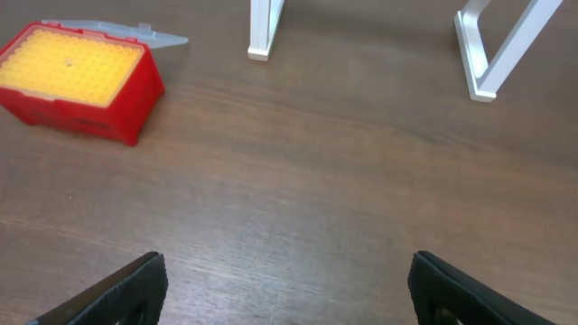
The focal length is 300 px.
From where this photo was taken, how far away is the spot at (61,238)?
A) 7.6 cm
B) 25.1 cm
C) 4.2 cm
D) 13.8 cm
B)
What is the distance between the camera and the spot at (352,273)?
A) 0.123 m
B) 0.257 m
B)
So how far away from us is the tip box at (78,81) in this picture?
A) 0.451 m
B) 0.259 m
B)
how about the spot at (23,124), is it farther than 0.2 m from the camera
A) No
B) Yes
B)
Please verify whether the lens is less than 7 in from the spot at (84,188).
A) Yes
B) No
B)
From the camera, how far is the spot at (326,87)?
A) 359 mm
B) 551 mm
A)
